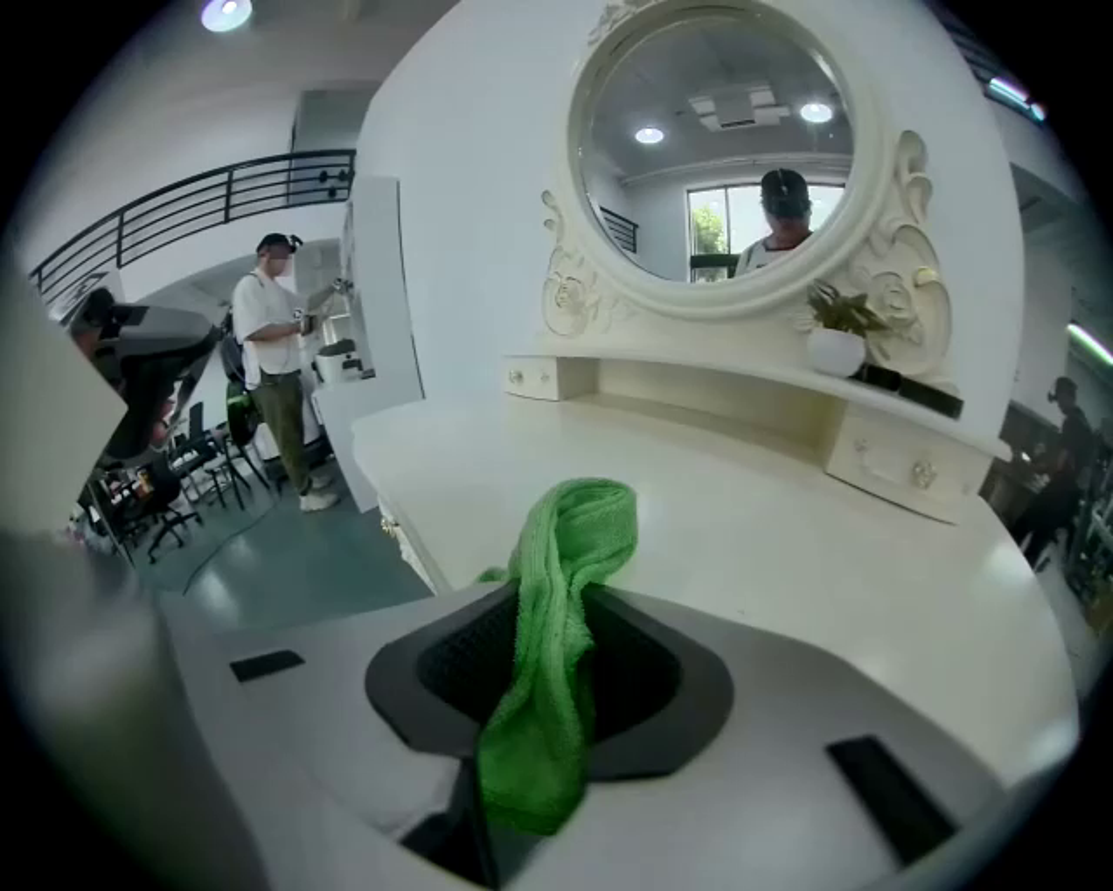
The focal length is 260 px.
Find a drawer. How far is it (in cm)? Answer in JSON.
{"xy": [550, 378], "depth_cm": 43.0}
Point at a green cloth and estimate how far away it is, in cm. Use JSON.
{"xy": [581, 529], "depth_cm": 11.4}
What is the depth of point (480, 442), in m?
0.308
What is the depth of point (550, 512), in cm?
11.1
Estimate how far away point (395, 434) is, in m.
0.361
